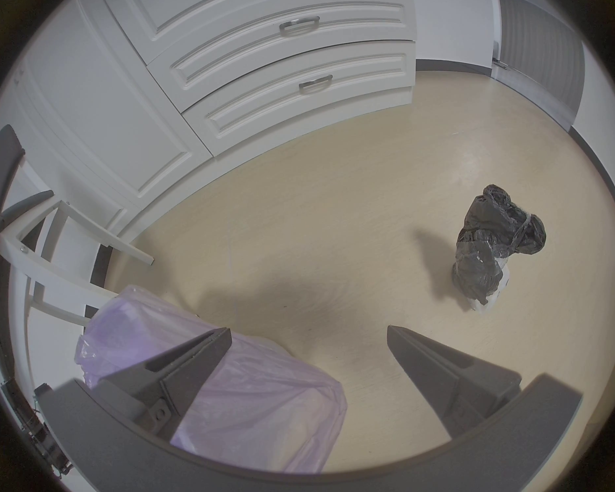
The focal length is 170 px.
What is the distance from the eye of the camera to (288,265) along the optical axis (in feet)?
1.11

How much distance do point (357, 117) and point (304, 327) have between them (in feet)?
2.28

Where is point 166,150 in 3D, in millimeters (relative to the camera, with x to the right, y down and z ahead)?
(-456, -310, 403)

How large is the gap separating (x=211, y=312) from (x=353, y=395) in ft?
1.06

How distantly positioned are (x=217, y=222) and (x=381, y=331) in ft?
1.59

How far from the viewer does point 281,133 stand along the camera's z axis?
524 mm

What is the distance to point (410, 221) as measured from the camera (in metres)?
0.31

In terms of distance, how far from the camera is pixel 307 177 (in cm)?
43.9

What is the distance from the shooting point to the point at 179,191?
554mm

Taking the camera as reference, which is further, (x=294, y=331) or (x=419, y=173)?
(x=419, y=173)

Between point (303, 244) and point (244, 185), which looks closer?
point (303, 244)

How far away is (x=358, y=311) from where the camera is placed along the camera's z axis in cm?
26.6

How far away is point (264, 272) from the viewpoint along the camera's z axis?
0.35 m

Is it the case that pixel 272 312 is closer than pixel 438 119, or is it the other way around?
pixel 272 312

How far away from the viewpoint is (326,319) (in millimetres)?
275

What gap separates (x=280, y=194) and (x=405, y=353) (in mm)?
429

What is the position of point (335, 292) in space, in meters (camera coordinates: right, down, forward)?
(0.049, 0.082, 0.291)

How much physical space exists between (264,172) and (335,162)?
22.6cm

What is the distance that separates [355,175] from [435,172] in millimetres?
204

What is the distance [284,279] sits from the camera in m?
0.33

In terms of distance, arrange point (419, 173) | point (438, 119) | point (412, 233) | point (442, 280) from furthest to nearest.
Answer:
point (438, 119)
point (419, 173)
point (412, 233)
point (442, 280)

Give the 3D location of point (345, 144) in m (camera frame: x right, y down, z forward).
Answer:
(0.116, -0.309, 0.466)

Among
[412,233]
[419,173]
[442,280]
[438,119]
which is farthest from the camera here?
[438,119]
